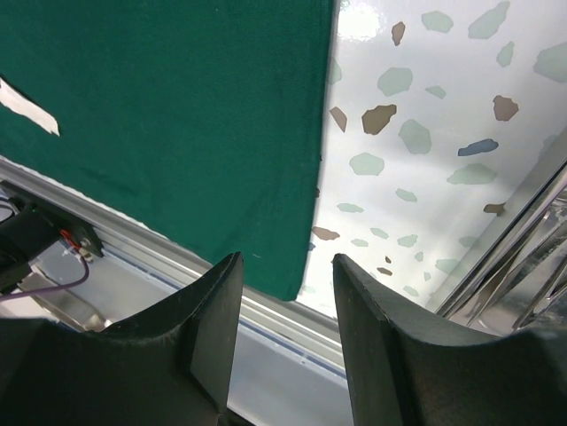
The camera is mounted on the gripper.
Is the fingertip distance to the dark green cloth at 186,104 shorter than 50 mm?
no
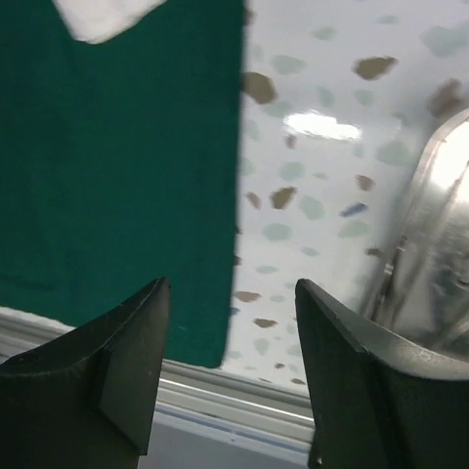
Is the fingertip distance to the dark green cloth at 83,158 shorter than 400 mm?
yes
